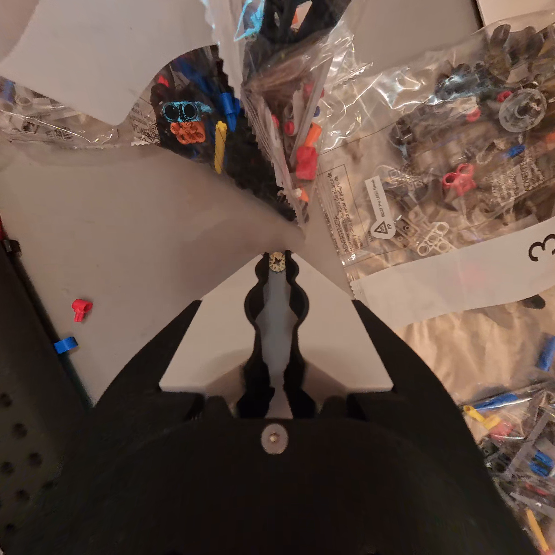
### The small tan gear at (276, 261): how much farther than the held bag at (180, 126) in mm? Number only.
46

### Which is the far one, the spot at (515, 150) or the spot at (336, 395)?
spot at (515, 150)

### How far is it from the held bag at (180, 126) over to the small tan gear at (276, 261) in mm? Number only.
88

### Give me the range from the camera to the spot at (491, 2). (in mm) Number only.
132

